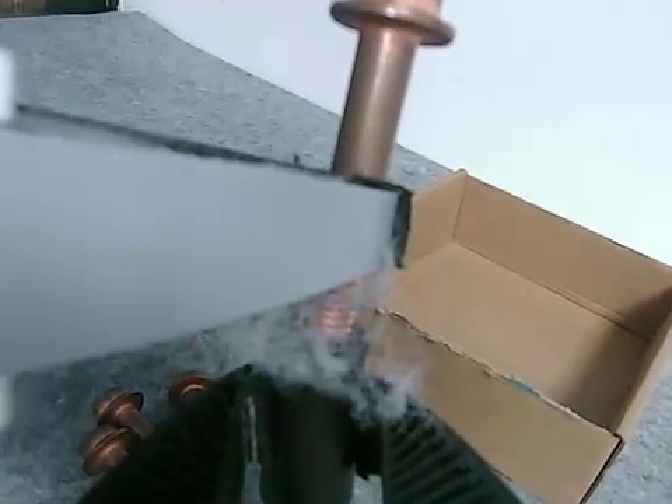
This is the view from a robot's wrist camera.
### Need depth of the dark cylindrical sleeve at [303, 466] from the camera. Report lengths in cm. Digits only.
11.2

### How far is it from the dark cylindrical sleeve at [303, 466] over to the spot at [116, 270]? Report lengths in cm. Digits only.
6.3

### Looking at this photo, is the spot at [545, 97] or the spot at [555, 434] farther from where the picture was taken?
spot at [545, 97]

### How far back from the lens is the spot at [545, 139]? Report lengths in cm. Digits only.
46.5

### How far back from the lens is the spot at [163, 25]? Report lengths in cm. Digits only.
69.6

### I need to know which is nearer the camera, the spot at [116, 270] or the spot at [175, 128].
spot at [116, 270]

